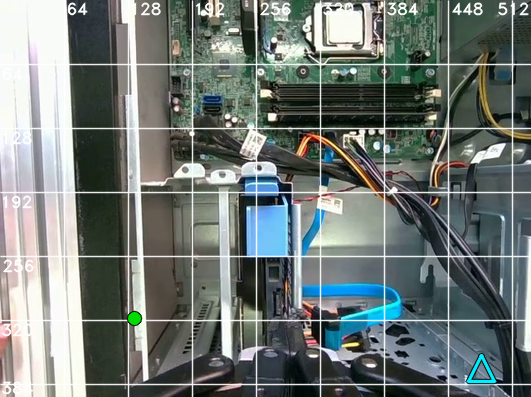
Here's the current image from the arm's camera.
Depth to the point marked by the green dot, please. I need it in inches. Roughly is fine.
Estimated at 6 in.
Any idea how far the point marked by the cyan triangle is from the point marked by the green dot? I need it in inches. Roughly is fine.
About 9 in.
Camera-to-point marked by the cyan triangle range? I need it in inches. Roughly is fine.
I'd say 8 in.
